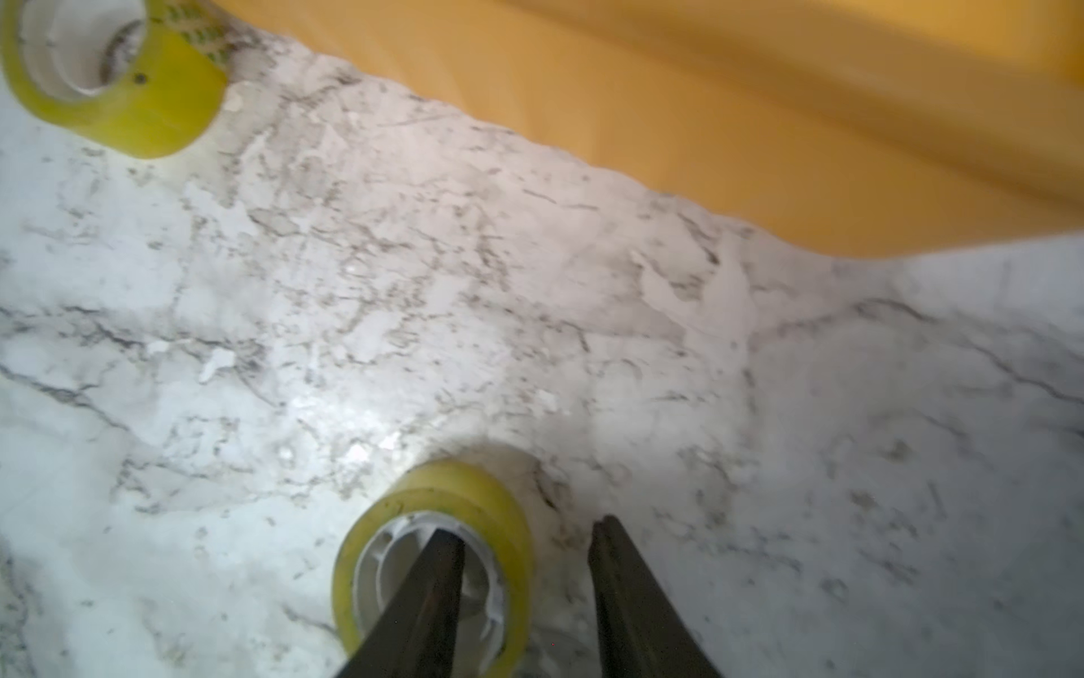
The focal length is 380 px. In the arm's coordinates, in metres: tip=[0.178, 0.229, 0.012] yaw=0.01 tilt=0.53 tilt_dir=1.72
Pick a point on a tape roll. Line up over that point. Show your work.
Tape roll: at (96, 64)
Spot straight below the gripper: (533, 549)
Offset right in the picture ≈ -0.129 m
Offset up in the picture ≈ 0.123 m
Picture right, in the arm's axes = (cos(yaw), sin(yaw)) = (cos(0.01), sin(0.01)) = (1.000, 0.010)
Picture up, in the arm's axes = (-sin(yaw), cos(yaw)) = (-0.010, 1.000)
Move = offset right × picture right + offset up × picture up = -0.129 × (1.000, 0.010) + 0.123 × (-0.010, 1.000) = (-0.130, 0.122) m
Target = tip + move = (0.178, 0.229) + (-0.130, 0.122) = (0.048, 0.351) m
Distance to move = √((-0.130)² + 0.122²) = 0.178 m
Lined up to begin with (within 0.02 m)? 0.178 ≥ 0.02, so no
